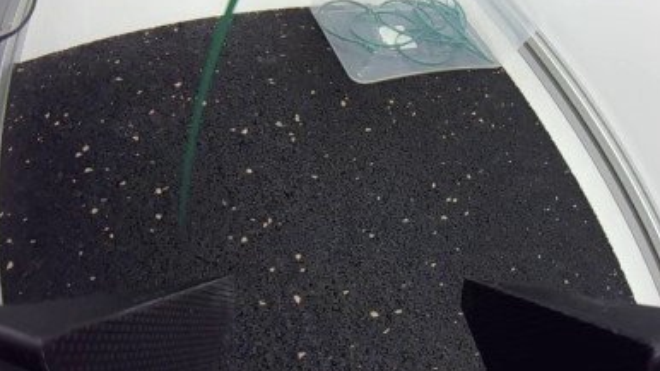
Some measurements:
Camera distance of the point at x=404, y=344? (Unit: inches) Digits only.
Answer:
10.8
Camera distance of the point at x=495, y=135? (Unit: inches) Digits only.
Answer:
15.7
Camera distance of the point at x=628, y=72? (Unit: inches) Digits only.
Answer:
15.7
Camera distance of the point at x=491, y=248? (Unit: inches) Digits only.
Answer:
13.0
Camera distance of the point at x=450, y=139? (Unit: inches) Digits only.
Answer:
15.0
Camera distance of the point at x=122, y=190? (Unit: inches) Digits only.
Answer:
11.1
